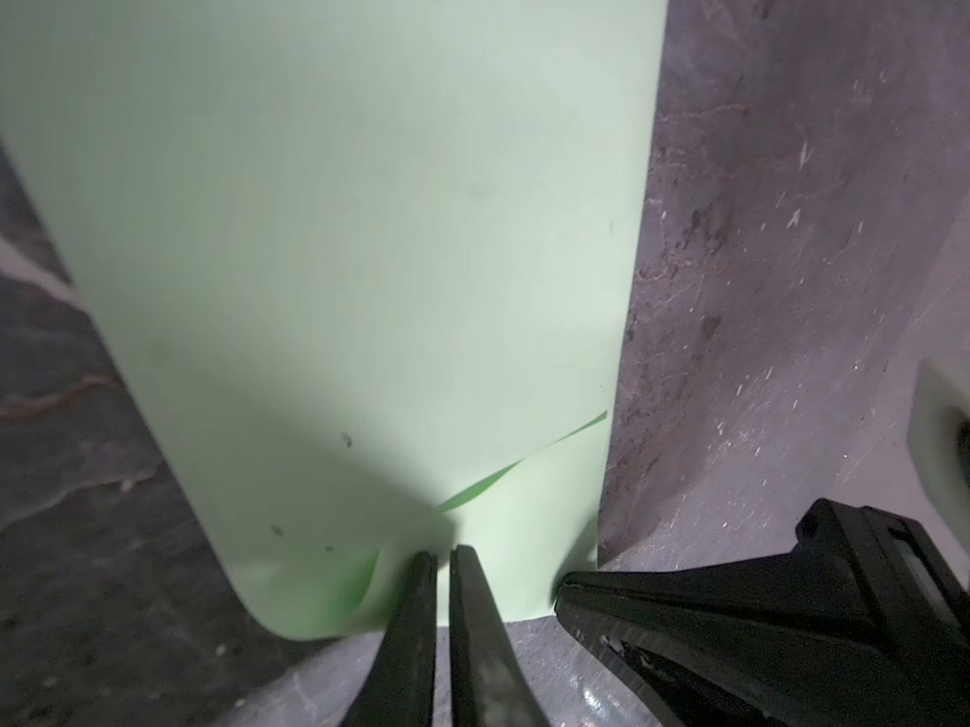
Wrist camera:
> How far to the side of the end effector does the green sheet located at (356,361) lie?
For the green sheet located at (356,361): 1.4 cm to the left.
